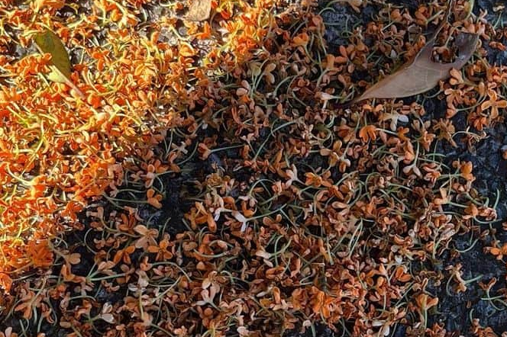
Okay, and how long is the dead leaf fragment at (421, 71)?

38 millimeters

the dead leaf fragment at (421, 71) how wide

10 millimeters

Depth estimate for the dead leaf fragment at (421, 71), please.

331 millimeters

